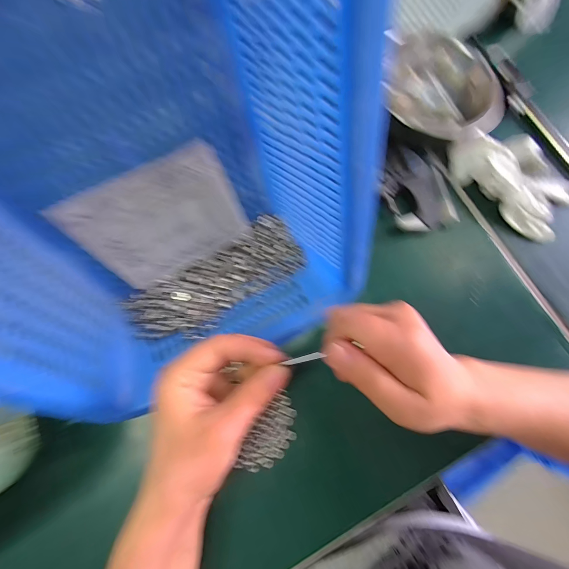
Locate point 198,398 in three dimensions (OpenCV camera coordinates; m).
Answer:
(-0.052, 0.069, 0.167)

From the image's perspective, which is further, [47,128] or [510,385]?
[510,385]

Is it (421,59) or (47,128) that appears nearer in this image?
(47,128)

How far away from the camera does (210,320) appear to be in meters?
0.247

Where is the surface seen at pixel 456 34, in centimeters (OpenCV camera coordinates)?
(18.8, -27.2, 30.3)

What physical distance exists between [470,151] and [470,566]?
336 millimetres

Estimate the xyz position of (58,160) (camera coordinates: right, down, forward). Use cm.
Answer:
(-12.8, -7.0, 15.8)

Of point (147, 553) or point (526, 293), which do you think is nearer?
point (147, 553)

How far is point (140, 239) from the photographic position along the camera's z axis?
21.2 cm

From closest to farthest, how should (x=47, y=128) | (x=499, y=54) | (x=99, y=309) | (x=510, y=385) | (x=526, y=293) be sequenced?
(x=47, y=128), (x=510, y=385), (x=99, y=309), (x=526, y=293), (x=499, y=54)

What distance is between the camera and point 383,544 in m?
0.256

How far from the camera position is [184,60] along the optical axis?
154 mm

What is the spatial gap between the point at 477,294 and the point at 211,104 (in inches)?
10.77

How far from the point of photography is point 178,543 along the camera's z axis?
6.36 inches

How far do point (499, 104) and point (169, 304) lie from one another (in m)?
0.359

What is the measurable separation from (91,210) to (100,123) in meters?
0.057

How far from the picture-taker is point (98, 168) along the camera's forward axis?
0.169 m

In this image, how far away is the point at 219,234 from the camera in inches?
9.41

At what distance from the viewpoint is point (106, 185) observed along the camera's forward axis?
0.177 metres

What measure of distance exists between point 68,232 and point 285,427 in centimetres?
22.0

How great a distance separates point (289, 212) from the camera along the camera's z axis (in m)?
0.249

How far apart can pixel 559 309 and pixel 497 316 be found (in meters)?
0.062

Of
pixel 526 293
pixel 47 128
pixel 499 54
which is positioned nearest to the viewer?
pixel 47 128
